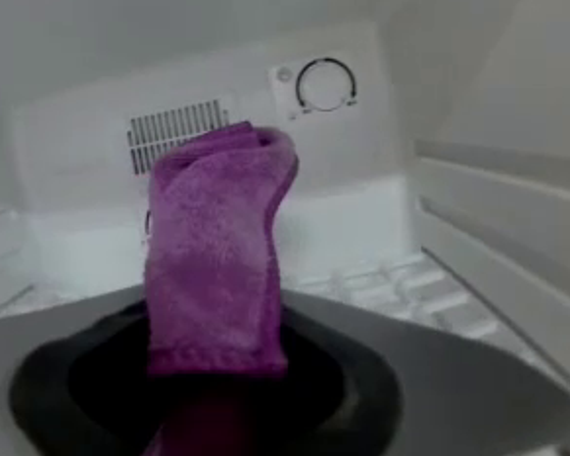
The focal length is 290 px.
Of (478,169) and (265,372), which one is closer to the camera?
(265,372)

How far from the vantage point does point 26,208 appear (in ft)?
0.655

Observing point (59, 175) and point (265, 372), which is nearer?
point (265, 372)

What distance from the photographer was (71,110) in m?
0.172

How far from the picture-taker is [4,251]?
19.9 cm

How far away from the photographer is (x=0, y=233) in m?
0.194

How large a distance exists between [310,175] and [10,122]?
0.817 feet

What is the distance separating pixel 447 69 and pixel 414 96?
0.107ft

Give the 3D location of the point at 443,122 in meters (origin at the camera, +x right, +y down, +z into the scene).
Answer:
(0.082, -0.048, 0.141)

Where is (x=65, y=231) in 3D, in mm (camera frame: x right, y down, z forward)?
(-181, 13, 209)

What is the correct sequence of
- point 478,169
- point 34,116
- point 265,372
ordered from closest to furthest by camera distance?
point 265,372 → point 478,169 → point 34,116

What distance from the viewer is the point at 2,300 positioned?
0.643ft

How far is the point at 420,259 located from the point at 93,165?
241 mm

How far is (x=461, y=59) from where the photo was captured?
110 mm

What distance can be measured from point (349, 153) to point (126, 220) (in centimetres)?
16.9

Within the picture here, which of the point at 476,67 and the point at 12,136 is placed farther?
the point at 12,136

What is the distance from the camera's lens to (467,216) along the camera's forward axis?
0.481ft

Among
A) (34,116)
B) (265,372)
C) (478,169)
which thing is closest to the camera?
(265,372)

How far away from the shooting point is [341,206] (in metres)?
0.198

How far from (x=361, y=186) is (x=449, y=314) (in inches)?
3.52

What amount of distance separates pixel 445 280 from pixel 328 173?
0.321 feet

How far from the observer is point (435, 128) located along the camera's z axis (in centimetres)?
14.8

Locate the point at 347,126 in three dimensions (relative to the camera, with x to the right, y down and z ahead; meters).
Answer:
(0.041, -0.061, 0.180)
